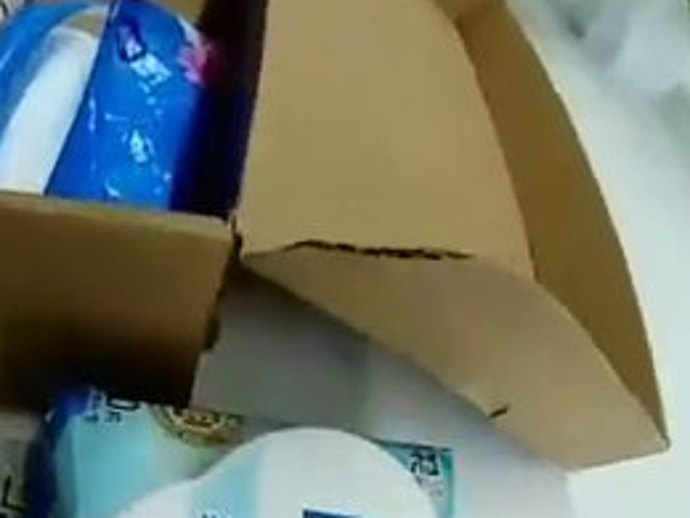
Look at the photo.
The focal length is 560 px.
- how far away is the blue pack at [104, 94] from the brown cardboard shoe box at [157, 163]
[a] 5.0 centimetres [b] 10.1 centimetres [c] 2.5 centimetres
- [c] 2.5 centimetres
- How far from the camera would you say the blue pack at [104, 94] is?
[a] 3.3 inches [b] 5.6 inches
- [b] 5.6 inches
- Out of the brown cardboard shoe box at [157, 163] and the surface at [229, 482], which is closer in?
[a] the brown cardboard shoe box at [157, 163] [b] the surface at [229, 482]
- [b] the surface at [229, 482]
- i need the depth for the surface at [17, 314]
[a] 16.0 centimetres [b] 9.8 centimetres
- [b] 9.8 centimetres
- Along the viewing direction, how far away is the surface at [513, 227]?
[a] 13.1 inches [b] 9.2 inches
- [b] 9.2 inches
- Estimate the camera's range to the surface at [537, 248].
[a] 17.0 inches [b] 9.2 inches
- [b] 9.2 inches
